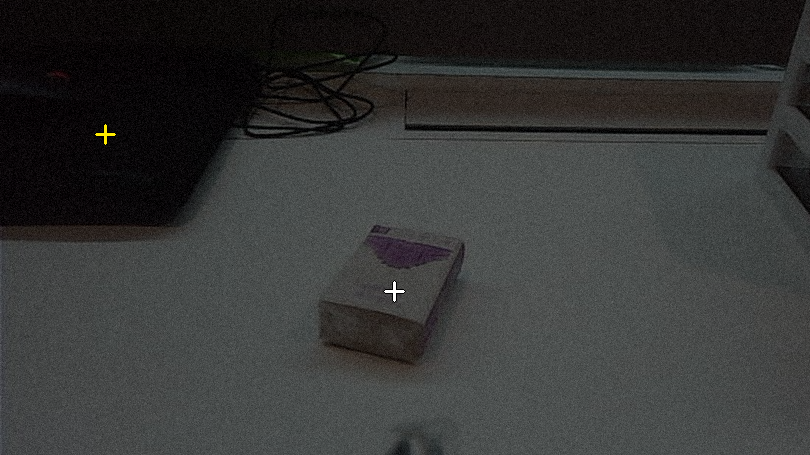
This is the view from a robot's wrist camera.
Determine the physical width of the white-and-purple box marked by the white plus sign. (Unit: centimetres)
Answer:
5.9
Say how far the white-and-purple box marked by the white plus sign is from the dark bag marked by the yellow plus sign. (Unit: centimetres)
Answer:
26.5
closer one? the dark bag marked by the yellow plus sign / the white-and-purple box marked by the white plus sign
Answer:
white-and-purple box
